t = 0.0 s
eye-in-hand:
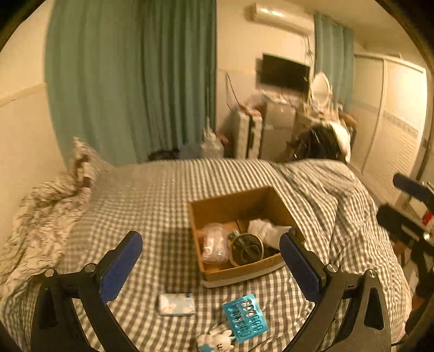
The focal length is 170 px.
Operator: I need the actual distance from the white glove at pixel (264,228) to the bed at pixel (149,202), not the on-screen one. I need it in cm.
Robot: 36.4 centimetres
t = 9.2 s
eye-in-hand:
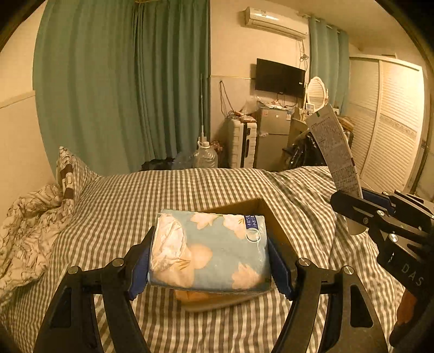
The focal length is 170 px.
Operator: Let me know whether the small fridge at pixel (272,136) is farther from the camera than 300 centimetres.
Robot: nope
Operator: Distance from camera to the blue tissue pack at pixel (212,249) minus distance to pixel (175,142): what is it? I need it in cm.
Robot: -211.9 centimetres
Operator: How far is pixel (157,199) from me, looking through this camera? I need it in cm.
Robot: 53.6 centimetres
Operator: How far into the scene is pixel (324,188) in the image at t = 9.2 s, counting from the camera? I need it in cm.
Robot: 54.8 centimetres
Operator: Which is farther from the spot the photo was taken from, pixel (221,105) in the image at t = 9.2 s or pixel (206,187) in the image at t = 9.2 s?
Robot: pixel (221,105) in the image at t = 9.2 s
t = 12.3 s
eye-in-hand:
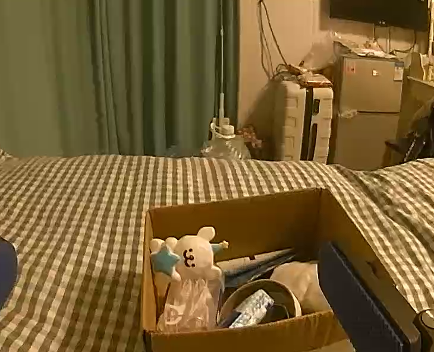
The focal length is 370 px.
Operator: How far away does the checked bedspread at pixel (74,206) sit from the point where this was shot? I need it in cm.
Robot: 57.9 centimetres
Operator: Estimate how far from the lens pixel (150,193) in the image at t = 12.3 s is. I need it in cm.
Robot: 62.9 centimetres
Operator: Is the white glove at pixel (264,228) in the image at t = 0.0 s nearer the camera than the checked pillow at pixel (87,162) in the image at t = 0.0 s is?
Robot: yep
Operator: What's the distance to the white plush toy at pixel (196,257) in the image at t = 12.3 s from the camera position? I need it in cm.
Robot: 35.4 centimetres
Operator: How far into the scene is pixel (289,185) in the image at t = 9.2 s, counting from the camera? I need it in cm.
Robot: 59.4 centimetres
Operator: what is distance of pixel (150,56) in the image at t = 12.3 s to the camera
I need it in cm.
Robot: 218.3 centimetres
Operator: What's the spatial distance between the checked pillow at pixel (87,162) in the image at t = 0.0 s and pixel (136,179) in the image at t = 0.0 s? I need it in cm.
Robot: 21.8 centimetres
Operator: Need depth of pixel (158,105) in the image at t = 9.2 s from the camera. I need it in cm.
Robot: 189.3 centimetres
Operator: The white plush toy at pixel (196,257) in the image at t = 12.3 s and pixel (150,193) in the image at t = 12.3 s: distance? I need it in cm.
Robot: 29.5 centimetres
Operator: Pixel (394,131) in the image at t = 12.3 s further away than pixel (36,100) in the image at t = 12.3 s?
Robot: yep
